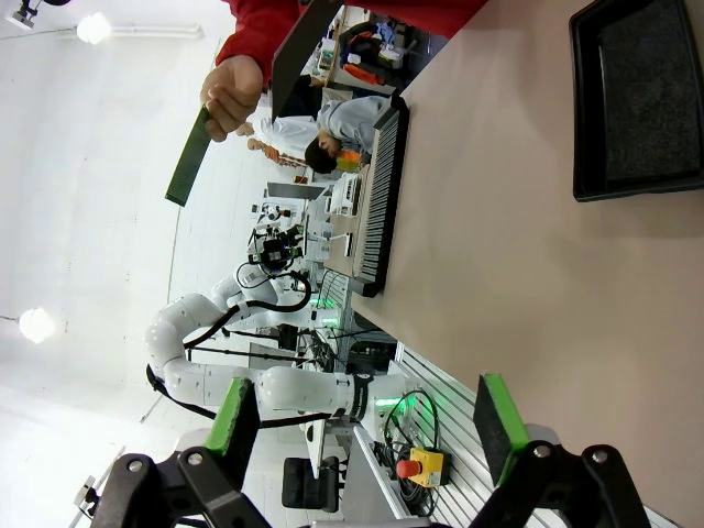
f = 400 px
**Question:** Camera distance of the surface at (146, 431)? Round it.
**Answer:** roughly 3.9 meters

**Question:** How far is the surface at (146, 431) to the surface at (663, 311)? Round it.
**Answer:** roughly 4.9 meters

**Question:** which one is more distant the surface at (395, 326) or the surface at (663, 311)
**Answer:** the surface at (395, 326)

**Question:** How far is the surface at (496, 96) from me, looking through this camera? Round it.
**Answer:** roughly 0.5 meters

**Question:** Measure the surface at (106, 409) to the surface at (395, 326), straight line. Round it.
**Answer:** roughly 4.9 meters

